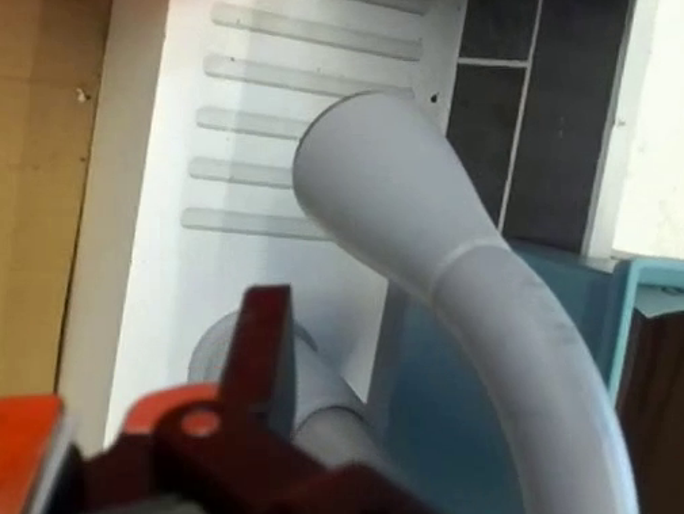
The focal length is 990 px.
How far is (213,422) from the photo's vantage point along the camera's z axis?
116 mm

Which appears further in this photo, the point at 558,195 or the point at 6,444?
the point at 558,195

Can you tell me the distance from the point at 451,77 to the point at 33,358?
22.0 cm

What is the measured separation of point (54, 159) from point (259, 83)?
0.123m

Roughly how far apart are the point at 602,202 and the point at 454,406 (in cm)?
8.1

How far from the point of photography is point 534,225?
341 mm

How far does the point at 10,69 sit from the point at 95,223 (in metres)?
0.074

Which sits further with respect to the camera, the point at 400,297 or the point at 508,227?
the point at 400,297

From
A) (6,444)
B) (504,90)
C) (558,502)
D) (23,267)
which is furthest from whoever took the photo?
(23,267)

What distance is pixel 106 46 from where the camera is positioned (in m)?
0.440

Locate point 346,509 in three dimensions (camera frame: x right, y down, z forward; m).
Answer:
(0.000, 0.023, 0.092)

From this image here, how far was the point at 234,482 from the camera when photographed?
0.340 feet

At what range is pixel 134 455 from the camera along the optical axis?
0.387 ft

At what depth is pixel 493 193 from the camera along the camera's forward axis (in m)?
0.363

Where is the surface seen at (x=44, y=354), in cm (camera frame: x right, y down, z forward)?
(-13.0, 4.2, 44.8)

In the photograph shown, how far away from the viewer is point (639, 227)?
4.192 feet

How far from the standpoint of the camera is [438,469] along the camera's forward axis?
322 mm
